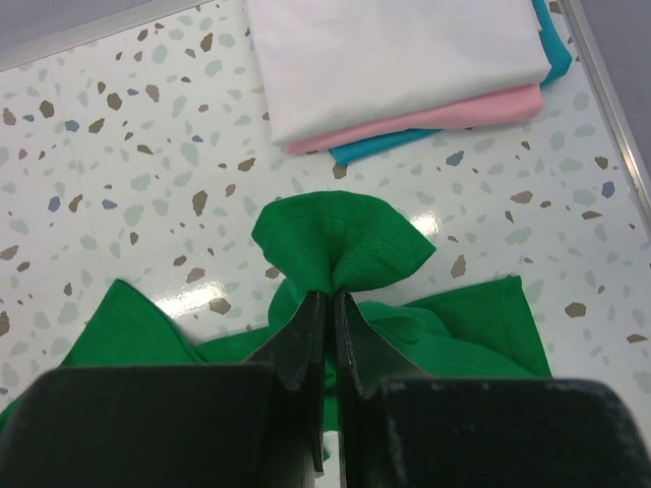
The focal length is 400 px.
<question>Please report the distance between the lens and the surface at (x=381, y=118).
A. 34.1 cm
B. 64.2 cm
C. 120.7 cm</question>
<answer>A. 34.1 cm</answer>
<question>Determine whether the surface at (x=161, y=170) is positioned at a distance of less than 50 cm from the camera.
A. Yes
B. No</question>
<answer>A. Yes</answer>
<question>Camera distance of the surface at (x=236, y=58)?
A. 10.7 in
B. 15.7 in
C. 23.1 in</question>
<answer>B. 15.7 in</answer>
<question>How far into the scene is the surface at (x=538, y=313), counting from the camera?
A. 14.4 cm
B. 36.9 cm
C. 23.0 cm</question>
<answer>B. 36.9 cm</answer>
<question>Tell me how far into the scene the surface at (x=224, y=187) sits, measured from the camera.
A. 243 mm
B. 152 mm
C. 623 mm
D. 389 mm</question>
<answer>D. 389 mm</answer>
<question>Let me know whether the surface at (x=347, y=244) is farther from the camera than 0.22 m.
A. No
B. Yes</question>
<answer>A. No</answer>
